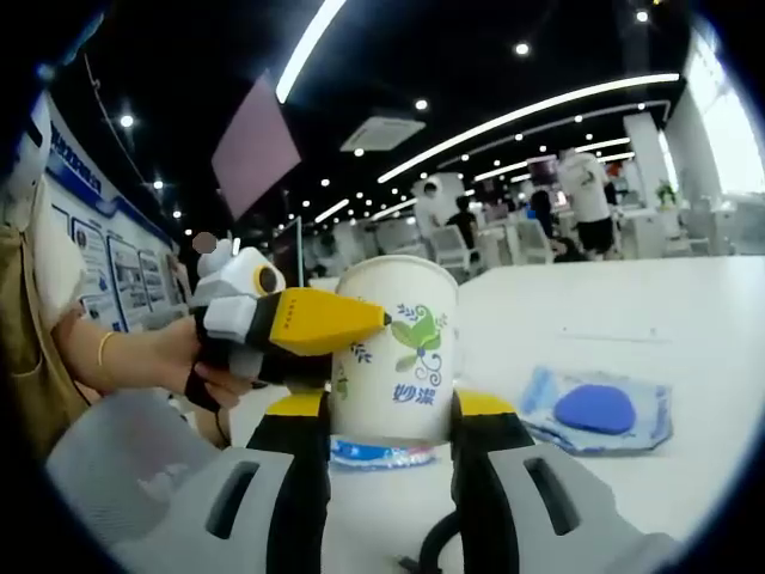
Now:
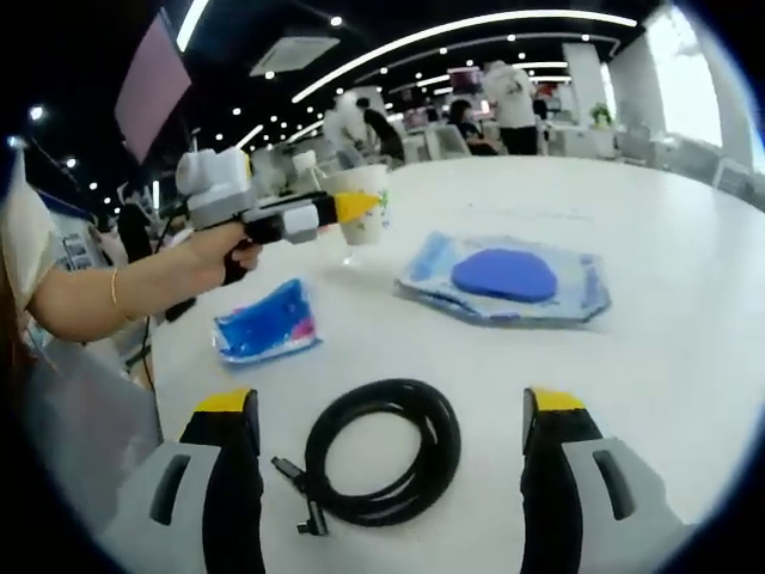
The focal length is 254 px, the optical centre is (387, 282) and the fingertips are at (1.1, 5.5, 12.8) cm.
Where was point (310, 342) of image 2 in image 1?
[426, 459]
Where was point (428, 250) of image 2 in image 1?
[535, 384]
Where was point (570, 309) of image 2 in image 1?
[643, 439]
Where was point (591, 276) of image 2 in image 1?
[662, 408]
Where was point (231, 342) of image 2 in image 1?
[341, 444]
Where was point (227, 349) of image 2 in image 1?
[337, 450]
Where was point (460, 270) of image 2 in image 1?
[561, 406]
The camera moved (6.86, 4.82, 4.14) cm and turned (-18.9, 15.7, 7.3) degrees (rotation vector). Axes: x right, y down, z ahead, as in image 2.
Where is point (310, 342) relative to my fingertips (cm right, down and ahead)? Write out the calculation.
Same point in image 1: (426, 459)
Lens distortion: too large to triangulate
Depth ≈ 24.3 cm
Right of the camera ≈ -7.8 cm
Down from the camera ≈ 6.1 cm
From the fingertips = (right, down, depth) - fingertips = (-7.8, 6.1, 24.3) - (1.1, 5.5, 12.8) = (-8.9, 0.6, 11.5) cm
Would the fingertips close on that exact spot? no
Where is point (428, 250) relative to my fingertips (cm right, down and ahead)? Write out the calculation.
Same point in image 1: (535, 384)
Lens distortion: too large to triangulate
Depth ≈ 29.4 cm
Right of the camera = (x - centre x) * depth / focal length = (428 - 387) * 29.4 / 254 = 4.7 cm
Down from the camera = (y - centre y) * depth / focal length = (250 - 282) * 29.4 / 254 = -3.7 cm
From the fingertips = (right, down, depth) - fingertips = (4.7, -3.7, 29.4) - (1.1, 5.5, 12.8) = (3.6, -9.2, 16.6) cm
Would the fingertips close on that exact spot? no
